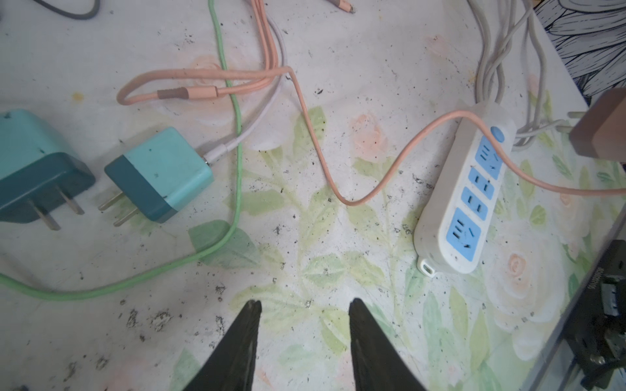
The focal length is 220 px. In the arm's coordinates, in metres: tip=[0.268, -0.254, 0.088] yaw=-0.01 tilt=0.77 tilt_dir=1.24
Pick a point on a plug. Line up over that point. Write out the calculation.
Plug: at (44, 175)
Spot straight below the gripper: (273, 287)
Gap right in the image ≈ -0.128 m
Gap up in the image ≈ 0.061 m
Image right, in the arm's axes = (cos(yaw), sin(yaw)) = (cos(-0.01), sin(-0.01)) = (1.000, -0.010)
Image up, in the arm's axes = (-sin(yaw), cos(yaw)) = (0.010, 1.000)
Move = gap right × image right + gap up × image up = -0.128 × (1.000, -0.010) + 0.061 × (0.010, 1.000) = (-0.127, 0.062) m
Goal = tip + move = (0.268, -0.254) + (-0.127, 0.062) = (0.141, -0.192) m
Length of the move = √((-0.127)² + 0.062²) = 0.141 m
Already lined up (within 0.02 m)? 0.141 ≥ 0.02, so no
